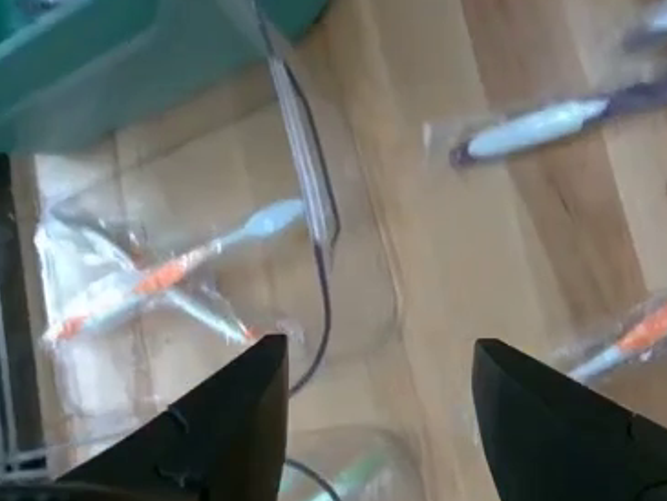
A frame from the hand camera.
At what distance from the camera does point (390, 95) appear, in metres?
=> 0.305 m
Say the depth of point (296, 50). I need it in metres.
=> 0.330 m
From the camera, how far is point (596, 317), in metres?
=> 0.254 m
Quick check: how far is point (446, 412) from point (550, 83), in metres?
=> 0.160 m
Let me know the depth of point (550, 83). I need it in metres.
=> 0.273 m
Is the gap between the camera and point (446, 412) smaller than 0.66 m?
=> yep
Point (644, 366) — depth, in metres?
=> 0.244 m
